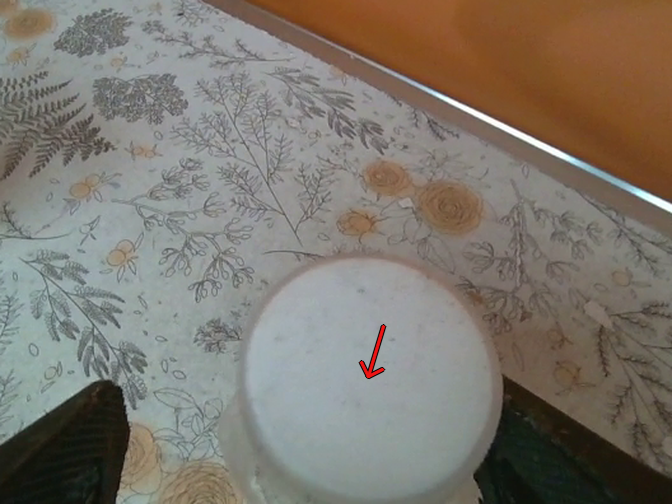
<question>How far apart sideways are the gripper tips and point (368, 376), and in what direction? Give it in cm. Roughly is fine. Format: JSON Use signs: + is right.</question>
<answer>{"right_cm": 1}</answer>
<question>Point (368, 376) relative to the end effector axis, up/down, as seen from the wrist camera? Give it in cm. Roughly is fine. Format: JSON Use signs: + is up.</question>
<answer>{"up_cm": 2}</answer>
